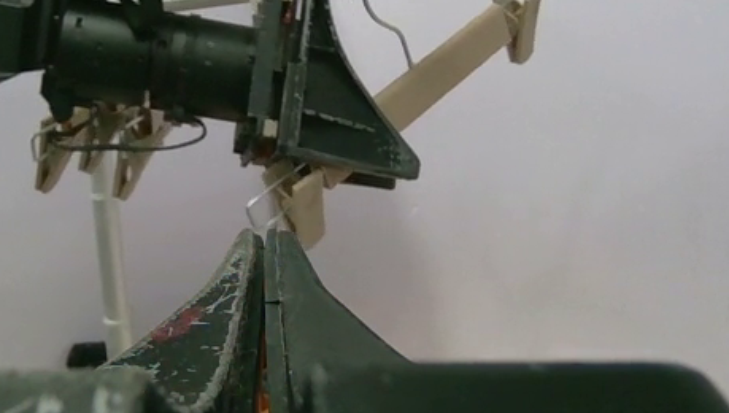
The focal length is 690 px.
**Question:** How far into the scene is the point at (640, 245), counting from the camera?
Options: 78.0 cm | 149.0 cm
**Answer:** 78.0 cm

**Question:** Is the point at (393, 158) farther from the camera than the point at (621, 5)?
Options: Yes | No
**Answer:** No

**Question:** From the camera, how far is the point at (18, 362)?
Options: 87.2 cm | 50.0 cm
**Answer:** 87.2 cm

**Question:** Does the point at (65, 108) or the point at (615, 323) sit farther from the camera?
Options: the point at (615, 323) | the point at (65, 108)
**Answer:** the point at (615, 323)

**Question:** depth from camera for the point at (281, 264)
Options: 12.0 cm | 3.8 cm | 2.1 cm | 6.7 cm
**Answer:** 12.0 cm

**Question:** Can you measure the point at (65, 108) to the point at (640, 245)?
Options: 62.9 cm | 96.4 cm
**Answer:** 62.9 cm

